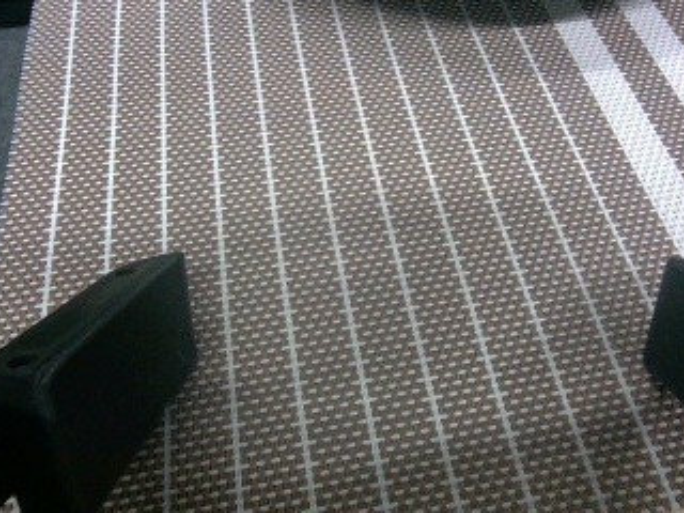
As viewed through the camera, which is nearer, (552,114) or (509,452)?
(509,452)

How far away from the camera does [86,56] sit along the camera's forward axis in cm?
13.5

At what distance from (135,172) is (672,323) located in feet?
0.389

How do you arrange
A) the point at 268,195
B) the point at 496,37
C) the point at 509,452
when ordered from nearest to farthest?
the point at 509,452, the point at 268,195, the point at 496,37

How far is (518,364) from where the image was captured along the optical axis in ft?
0.299

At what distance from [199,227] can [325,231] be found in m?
0.029

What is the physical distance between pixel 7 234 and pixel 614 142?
0.485 feet

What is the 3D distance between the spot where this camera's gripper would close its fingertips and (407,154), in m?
0.033

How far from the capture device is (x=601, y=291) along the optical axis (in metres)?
0.097

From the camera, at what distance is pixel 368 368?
0.092 metres

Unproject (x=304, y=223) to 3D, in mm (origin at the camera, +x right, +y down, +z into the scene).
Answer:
(-8, -8, 108)

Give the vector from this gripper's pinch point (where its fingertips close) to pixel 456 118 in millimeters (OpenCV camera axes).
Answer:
(12, -44, 7)

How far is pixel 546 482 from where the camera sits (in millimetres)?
82

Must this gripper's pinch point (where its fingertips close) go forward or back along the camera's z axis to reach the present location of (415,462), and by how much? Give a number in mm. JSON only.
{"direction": "back", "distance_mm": 28}

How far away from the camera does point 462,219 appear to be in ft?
0.348

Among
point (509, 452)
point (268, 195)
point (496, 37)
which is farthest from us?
point (496, 37)

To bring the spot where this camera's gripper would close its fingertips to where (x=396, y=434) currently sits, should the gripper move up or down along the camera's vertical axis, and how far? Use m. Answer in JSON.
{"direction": "down", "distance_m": 0.026}

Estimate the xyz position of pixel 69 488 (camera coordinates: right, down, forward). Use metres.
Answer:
(-0.033, 0.028, 0.058)

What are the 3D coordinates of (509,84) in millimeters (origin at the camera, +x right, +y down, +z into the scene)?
(46, -47, 124)

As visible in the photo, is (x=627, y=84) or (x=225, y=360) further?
(x=627, y=84)

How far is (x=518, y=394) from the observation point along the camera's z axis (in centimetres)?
8.9

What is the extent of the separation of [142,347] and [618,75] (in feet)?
0.443

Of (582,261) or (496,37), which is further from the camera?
(496,37)

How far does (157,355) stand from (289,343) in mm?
27

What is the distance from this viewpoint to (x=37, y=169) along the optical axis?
119 millimetres

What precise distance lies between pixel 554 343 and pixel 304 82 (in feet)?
0.300

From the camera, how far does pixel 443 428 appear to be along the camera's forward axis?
87 mm
